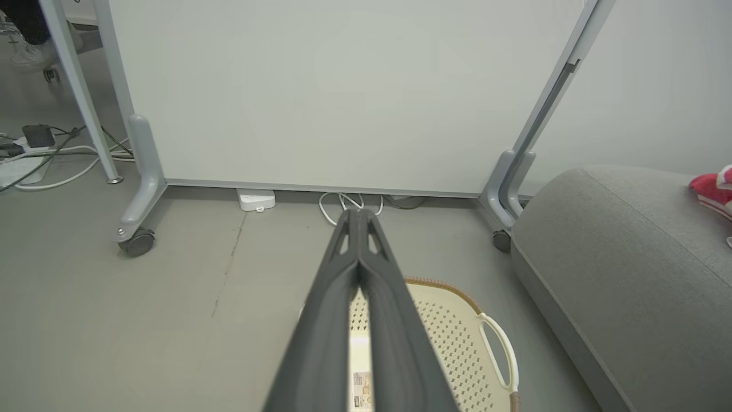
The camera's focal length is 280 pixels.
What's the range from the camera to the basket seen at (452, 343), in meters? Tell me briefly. The estimated depth of the basket seen at (452, 343) from the camera is 0.482m.
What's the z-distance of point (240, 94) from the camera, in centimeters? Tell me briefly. The camera sees point (240, 94) at a depth of 60.1cm.
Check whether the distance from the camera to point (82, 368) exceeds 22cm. yes
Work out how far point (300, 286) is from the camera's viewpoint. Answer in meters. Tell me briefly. The distance from the camera to point (300, 286) is 0.607m.
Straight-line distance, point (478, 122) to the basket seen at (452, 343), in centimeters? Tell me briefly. A string stretched from point (478, 122) to the basket seen at (452, 343) would measure 54.1cm.
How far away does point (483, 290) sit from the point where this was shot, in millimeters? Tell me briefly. The z-distance from the camera to point (483, 290) is 685mm.
